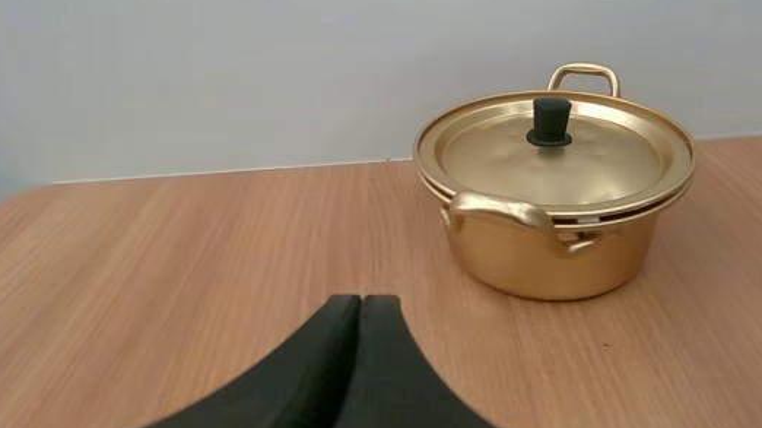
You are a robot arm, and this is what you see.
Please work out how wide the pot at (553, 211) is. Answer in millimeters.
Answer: 164 mm
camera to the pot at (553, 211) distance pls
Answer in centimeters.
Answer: 29 cm
